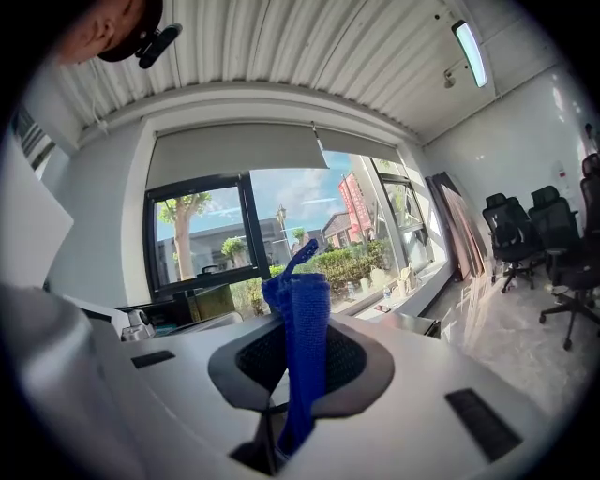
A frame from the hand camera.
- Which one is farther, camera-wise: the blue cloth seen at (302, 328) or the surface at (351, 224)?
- The surface at (351, 224).
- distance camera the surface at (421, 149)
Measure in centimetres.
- 210.6 centimetres.
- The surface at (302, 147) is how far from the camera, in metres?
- 1.318 metres.
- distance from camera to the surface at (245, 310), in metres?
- 1.011 metres.
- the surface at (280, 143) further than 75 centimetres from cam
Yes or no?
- Yes.
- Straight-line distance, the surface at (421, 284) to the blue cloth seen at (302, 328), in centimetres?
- 194.9 centimetres.
